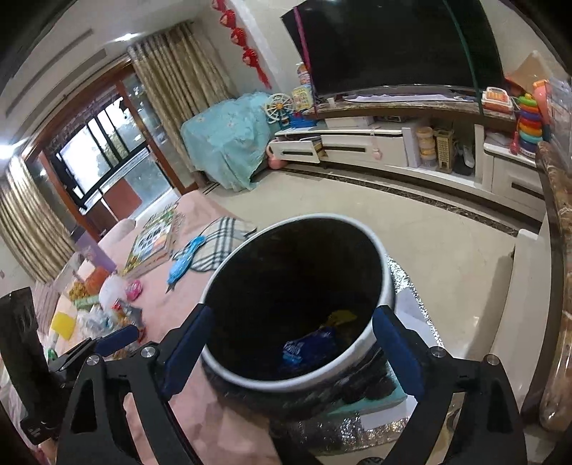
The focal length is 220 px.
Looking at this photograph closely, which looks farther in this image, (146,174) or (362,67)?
(146,174)

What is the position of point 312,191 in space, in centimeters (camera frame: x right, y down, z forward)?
(13.8, -34.8, 138.4)

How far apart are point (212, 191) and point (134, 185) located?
7.123 feet

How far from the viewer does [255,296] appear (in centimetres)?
29.4

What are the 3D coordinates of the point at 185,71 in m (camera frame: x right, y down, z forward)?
(-1.236, -2.040, 1.736)

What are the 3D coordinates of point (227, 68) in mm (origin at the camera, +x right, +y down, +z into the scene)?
(-761, -2147, 1940)

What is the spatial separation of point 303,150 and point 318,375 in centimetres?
146.3

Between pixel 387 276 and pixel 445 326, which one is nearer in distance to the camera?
pixel 387 276

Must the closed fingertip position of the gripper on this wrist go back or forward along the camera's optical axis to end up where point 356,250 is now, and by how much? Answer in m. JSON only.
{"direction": "forward", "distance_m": 0.103}

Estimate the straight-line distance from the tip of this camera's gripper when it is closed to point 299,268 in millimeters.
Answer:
180

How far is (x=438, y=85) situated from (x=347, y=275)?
107.1 centimetres

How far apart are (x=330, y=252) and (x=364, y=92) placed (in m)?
1.23

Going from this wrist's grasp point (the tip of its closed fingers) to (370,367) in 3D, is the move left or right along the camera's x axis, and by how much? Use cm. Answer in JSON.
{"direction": "right", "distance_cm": 5.6}

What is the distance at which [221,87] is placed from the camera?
82.45 inches

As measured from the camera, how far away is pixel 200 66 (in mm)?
1816

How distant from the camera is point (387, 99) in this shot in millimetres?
839

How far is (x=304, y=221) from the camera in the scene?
26.6 cm

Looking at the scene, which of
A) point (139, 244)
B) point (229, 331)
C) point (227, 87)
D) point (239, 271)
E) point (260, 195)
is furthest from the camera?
point (227, 87)

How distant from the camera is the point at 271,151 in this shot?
68.51 inches

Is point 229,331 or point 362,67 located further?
point 362,67

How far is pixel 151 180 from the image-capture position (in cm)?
324.9

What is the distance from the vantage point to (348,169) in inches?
53.50

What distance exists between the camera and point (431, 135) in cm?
77.3

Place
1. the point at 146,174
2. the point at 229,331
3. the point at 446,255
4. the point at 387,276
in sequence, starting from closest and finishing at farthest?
the point at 387,276
the point at 229,331
the point at 446,255
the point at 146,174

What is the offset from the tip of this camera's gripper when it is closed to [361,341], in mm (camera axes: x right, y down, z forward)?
(46, 27, 1)

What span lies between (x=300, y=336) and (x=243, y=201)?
1514mm

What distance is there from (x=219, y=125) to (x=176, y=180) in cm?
109.2
